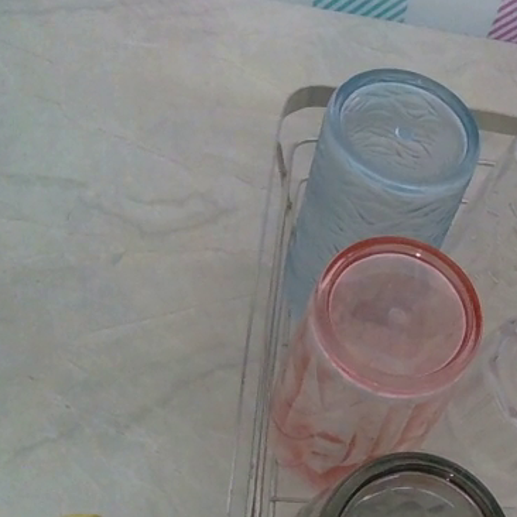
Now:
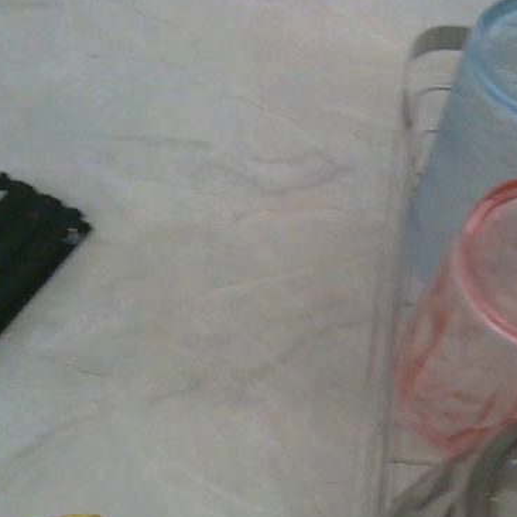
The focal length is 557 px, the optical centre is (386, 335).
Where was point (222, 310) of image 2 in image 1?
[98, 354]
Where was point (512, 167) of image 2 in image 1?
[370, 224]
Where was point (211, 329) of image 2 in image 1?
[85, 374]
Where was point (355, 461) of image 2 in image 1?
[236, 501]
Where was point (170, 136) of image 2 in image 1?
[42, 174]
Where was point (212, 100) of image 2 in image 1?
[90, 139]
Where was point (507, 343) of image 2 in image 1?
[358, 392]
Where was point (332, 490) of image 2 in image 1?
out of view
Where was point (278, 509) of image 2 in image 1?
out of view
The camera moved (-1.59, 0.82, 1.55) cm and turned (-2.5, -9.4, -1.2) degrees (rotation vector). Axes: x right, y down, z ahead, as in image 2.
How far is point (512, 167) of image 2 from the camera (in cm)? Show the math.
Same point in image 1: (370, 224)
Lens distortion: small
Without the rotation = (370, 224) rotated by (2.5, 9.4, 1.2) degrees = (465, 198)
Disparity in x = 465 − 512 = -47 px
Pixels from centre = 465 − 386 = 79 px
Depth = (focal length × move right − pixels from centre × move ahead) / disparity = (557 × (-1.59) − 79 × 1.55) / (-47) = (-885.63 − 122.45) / (-47) = -1008.08 / (-47) = 21.4 cm
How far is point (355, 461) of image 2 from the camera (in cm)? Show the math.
Same point in image 1: (236, 501)
Lens distortion: small
Without the rotation = (236, 501) rotated by (2.5, 9.4, 1.2) degrees = (329, 468)
Disparity in x = 329 − 355 = -26 px
Pixels from centre = 329 − 386 = -57 px
Depth = (focal length × move right − pixels from centre × move ahead) / disparity = (557 × (-1.59) − (-57) × 1.55) / (-26) = (-885.63 − (-88.35)) / (-26) = -797.28 / (-26) = 30.7 cm
